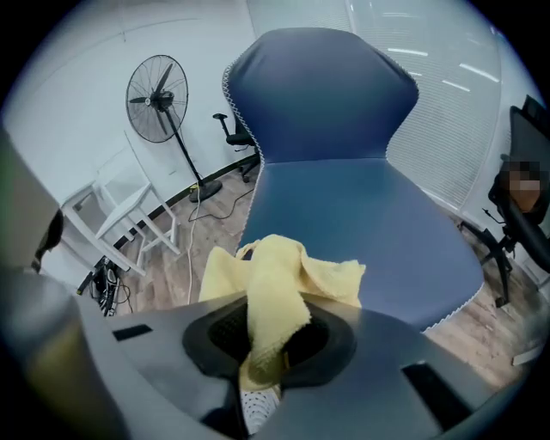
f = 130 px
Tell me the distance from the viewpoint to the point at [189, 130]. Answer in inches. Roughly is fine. 43 inches
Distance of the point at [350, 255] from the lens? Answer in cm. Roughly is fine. 13 centimeters
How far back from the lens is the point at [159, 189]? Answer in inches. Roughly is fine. 45 inches
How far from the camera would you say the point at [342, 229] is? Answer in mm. 164 millimeters
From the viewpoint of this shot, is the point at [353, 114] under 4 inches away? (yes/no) no
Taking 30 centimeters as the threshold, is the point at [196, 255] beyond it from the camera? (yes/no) yes
